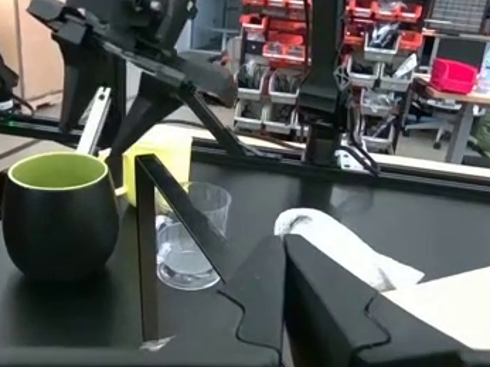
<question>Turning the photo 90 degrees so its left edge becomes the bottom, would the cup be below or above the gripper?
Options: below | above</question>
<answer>below</answer>
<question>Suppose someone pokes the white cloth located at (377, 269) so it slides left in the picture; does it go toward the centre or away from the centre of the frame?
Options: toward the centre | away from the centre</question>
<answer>toward the centre</answer>
